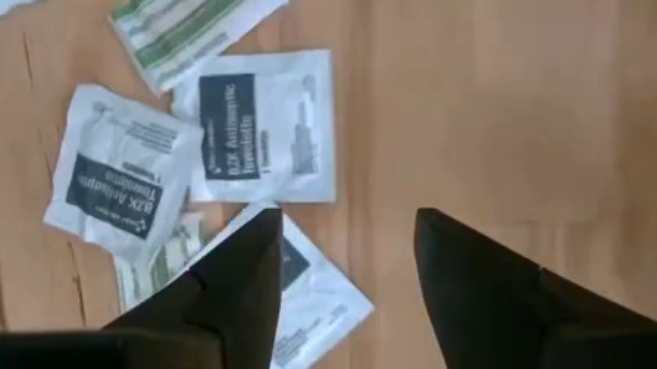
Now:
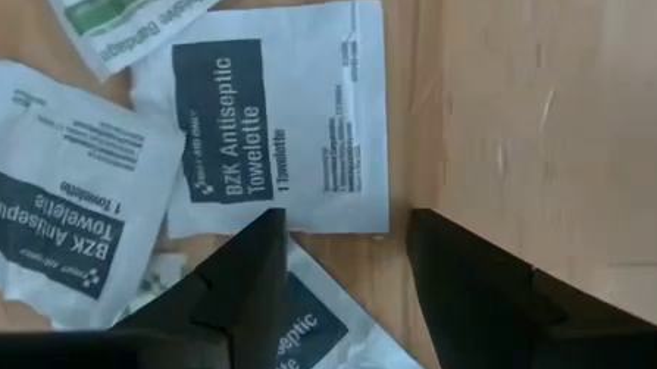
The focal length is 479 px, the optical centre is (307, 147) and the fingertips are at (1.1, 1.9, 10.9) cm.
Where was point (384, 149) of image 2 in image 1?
[332, 145]
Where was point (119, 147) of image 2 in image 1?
[162, 139]
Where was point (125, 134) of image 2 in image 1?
[166, 130]
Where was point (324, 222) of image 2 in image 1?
[293, 194]
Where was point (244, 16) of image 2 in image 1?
[245, 59]
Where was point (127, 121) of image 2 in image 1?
[168, 122]
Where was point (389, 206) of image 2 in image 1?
[336, 183]
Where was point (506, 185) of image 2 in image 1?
[412, 169]
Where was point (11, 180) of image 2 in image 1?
[90, 161]
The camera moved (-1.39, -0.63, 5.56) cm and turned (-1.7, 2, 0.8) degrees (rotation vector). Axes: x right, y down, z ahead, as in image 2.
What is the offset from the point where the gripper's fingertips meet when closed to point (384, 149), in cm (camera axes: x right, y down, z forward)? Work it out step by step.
Match in image 1: (332, 145)
Lens distortion: small
Corrected for the turn = (332, 145) rotated by (1.7, -2, -0.8) degrees = (315, 131)
Disparity in x = 315 - 384 = -69 px
Pixels from centre = 315 - 307 = 8 px
Depth = (focal length * move right - pixels from centre * move ahead) / disparity = (479 * (-1.39) - 8 * 5.56) / (-69) = (-665.81 - 44.48) / (-69) = -710.29 / (-69) = 10.3 cm
Right of the camera = (x - centre x) * depth / focal length = (384 - 307) * 10.3 / 479 = 1.7 cm
Down from the camera = (y - centre y) * depth / focal length = (149 - 147) * 10.3 / 479 = 0.0 cm
From the fingertips = (right, down, depth) - fingertips = (1.7, 0.0, 10.3) - (1.1, 1.9, 10.9) = (0.6, -1.9, -0.6) cm
Between the fingers? no
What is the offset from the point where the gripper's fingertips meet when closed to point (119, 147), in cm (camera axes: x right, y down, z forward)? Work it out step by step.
Match in image 1: (162, 139)
Lens distortion: small
Corrected for the turn = (162, 139) rotated by (1.7, -2, -0.8) degrees = (143, 127)
Disparity in x = 143 - 119 = 24 px
Pixels from centre = 143 - 307 = -164 px
Depth = (focal length * move right - pixels from centre * move ahead) / disparity = (479 * (-1.39) - (-164) * 5.56) / 24 = (-665.81 - (-911.84)) / 24 = 246.03 / 24 = 10.3 cm
Right of the camera = (x - centre x) * depth / focal length = (119 - 307) * 10.3 / 479 = -4.0 cm
Down from the camera = (y - centre y) * depth / focal length = (147 - 147) * 10.3 / 479 = 0.0 cm
From the fingertips = (right, down, depth) - fingertips = (-4.0, 0.0, 10.3) - (1.1, 1.9, 10.9) = (-5.1, -1.9, -0.6) cm
Between the fingers? no
